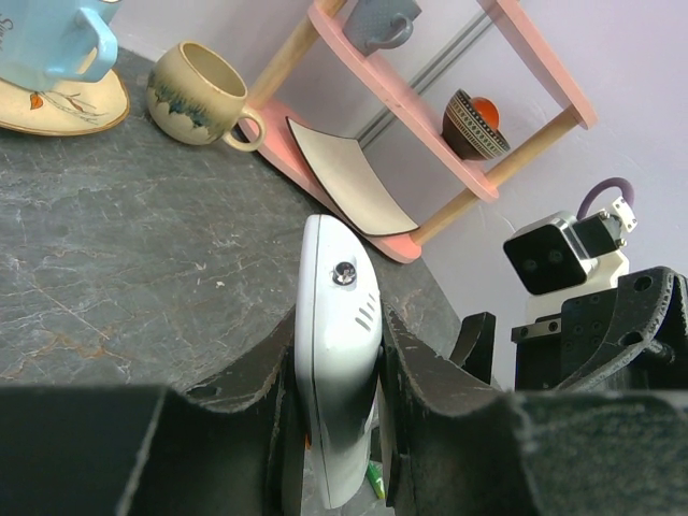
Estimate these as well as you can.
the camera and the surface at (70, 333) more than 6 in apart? yes
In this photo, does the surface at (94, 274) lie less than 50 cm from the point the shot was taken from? yes
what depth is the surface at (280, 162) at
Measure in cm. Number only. 59.0
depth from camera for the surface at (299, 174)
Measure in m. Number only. 0.602
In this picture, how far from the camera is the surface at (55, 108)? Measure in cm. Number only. 37.1
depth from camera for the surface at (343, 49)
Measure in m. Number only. 0.516
